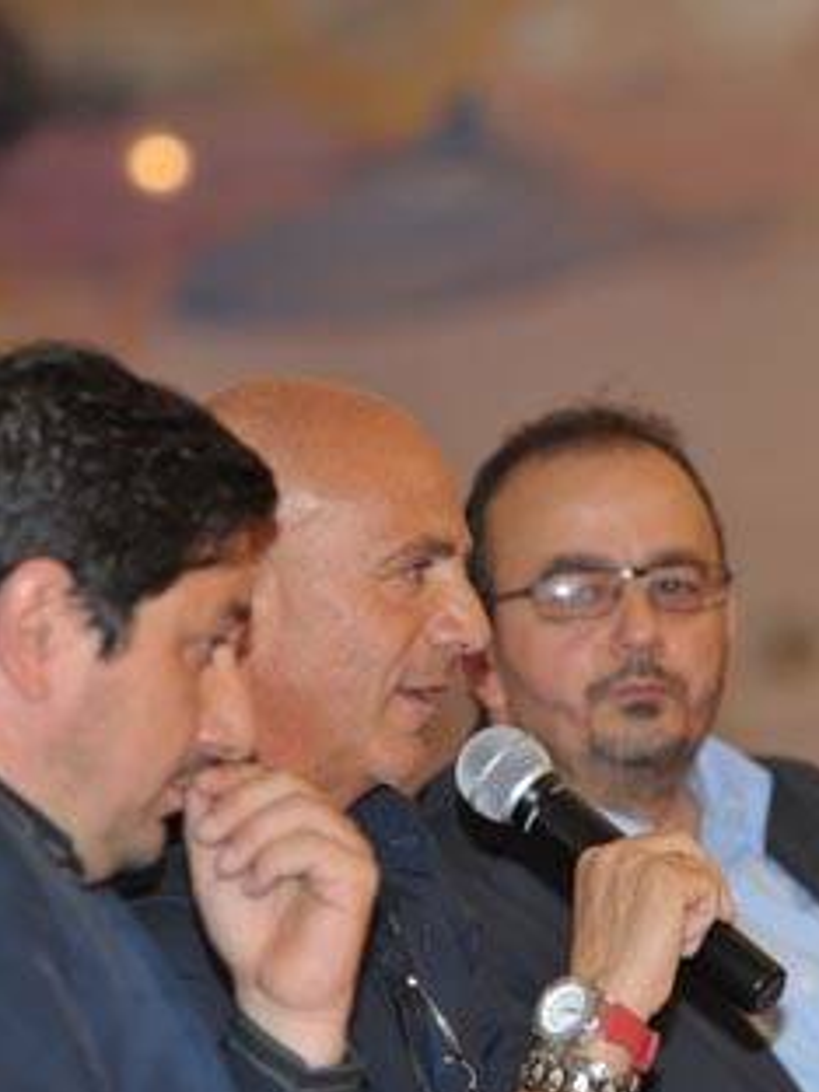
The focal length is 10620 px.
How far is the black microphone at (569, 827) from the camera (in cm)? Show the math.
Opposite edges: (465, 743), (766, 1016)
Physical size across the view ≈ 22.3 cm
Size in pixels = √((766 - 465)² + (1016 - 743)²) = 406 px
Depth = focal length × physical size / size in pixels = 10620 × 22.3 / 406 = 583.3 cm
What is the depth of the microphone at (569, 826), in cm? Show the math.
Opposite edges: (465, 743), (762, 1016)
Physical size across the view ≈ 22.1 cm
Size in pixels = √((762 - 465)² + (1016 - 743)²) = 403 px
Depth = focal length × physical size / size in pixels = 10620 × 22.1 / 403 = 582.4 cm
